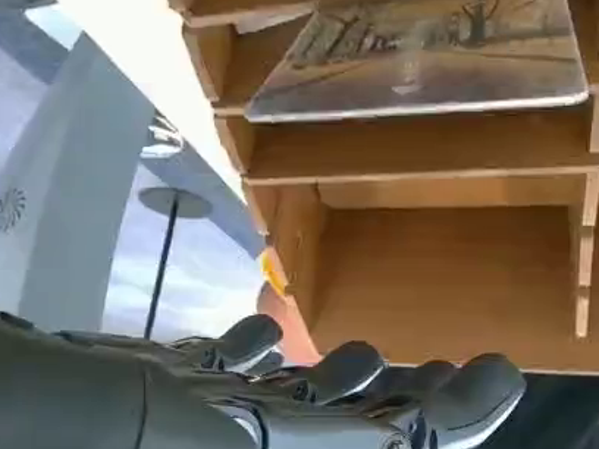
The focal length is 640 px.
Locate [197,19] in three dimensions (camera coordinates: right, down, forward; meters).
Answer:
(-0.025, -0.050, 0.157)

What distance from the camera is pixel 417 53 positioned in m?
0.113

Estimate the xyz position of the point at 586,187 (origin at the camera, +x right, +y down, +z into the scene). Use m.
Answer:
(0.076, -0.010, 0.165)

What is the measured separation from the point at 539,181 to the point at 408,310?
0.066 m

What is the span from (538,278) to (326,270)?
0.079 metres

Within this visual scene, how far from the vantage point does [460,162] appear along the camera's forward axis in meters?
0.170

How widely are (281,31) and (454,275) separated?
0.111 meters

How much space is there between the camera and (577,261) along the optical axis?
18.9 centimetres

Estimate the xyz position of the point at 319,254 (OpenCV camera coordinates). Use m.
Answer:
(0.008, 0.012, 0.251)

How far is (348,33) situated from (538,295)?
0.441 ft

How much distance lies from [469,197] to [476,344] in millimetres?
55

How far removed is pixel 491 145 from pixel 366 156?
0.113 feet

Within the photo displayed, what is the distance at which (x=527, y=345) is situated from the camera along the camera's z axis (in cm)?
21.6

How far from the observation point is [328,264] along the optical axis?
0.823ft

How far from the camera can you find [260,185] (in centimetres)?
20.0

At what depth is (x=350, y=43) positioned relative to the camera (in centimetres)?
12.5

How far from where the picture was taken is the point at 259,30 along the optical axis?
181 mm

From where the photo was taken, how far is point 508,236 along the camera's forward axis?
9.15 inches
